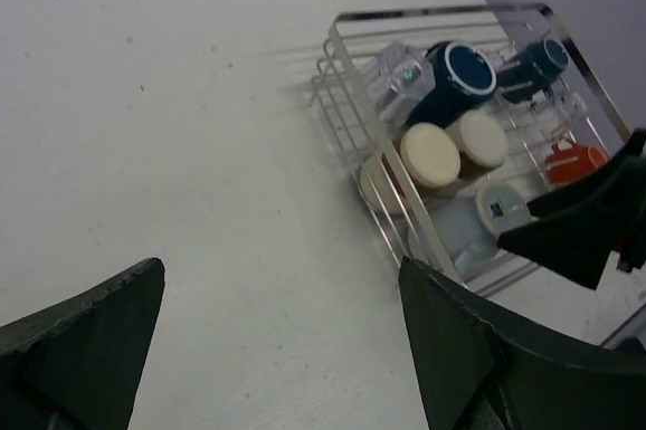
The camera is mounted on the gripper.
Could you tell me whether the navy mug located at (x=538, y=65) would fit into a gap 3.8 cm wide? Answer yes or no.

no

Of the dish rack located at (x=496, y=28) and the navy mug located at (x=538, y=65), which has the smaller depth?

navy mug

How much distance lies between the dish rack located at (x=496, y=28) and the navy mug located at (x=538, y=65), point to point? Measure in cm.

19.9

